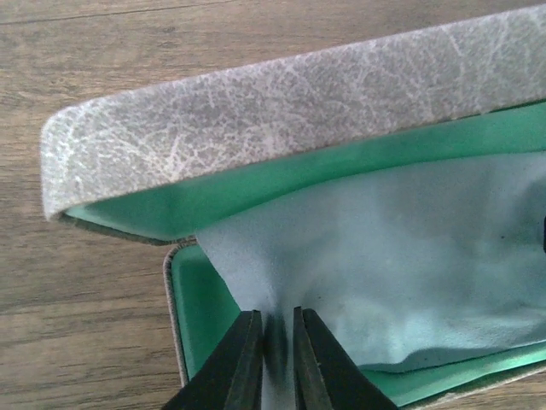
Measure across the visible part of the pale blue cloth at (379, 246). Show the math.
Real size: about 6.6 cm
Edge pixels: (367, 175), (401, 370)
Apparent size = sqrt((401 - 367)^2 + (370 - 175)^2) = 198 px
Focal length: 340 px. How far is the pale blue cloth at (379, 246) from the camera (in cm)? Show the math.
Distance = focal length * real size / apparent size = 340 * 6.6 / 198 = 11.3 cm
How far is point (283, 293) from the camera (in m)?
0.105
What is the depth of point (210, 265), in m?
0.111
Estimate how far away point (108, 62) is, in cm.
15.5
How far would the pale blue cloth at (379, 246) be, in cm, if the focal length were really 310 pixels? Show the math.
Distance = focal length * real size / apparent size = 310 * 6.6 / 198 = 10.3 cm
